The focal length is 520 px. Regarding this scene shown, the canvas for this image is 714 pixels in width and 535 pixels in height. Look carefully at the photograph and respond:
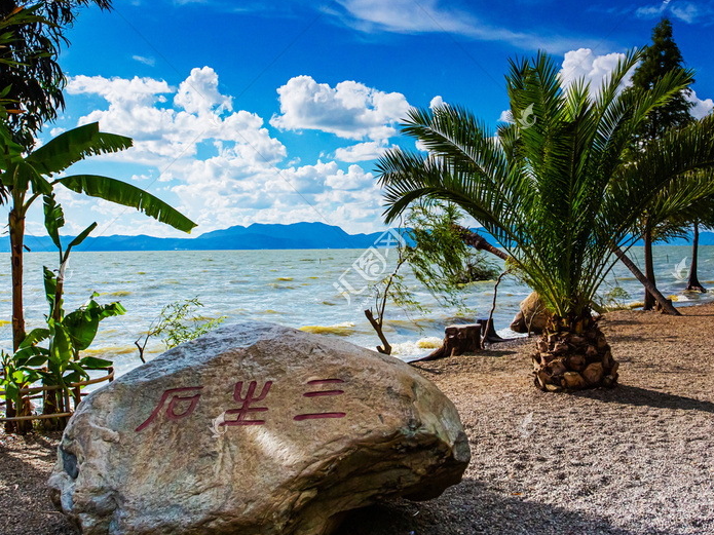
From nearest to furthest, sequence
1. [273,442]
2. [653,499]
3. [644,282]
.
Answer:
[273,442] → [653,499] → [644,282]

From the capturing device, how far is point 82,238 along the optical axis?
18.6 feet

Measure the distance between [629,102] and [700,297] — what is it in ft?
55.6

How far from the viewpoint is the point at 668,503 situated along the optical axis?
141 inches

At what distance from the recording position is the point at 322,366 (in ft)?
10.5

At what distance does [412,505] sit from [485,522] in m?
0.52

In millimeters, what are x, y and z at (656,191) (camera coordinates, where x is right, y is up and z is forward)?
(3594, 909, 6064)

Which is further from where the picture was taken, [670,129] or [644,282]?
[644,282]

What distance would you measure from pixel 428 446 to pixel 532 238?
432 centimetres

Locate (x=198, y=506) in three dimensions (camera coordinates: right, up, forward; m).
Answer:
(-0.78, -1.19, 2.60)

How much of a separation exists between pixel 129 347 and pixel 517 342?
9.69 meters

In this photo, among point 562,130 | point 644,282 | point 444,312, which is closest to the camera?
point 562,130

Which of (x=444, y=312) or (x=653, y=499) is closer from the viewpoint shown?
(x=653, y=499)

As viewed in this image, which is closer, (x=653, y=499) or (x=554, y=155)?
(x=653, y=499)

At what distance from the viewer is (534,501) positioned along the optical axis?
374 centimetres

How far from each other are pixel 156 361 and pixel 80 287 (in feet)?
132

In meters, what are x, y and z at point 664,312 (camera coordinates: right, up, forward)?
(8.42, -1.24, 13.85)

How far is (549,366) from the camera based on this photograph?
685cm

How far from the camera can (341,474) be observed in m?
2.85

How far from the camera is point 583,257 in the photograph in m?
6.57

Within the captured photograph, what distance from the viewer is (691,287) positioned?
20670 millimetres

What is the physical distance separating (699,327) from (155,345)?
1365 cm

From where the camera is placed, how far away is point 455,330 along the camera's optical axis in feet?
35.9
